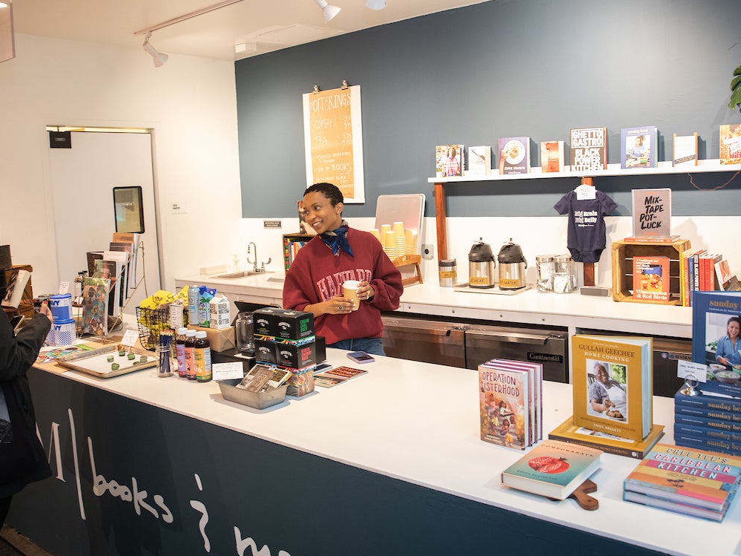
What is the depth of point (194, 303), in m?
2.799
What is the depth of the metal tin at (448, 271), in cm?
454.7
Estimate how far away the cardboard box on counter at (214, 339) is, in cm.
263.9
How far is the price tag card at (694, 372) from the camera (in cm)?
167.3
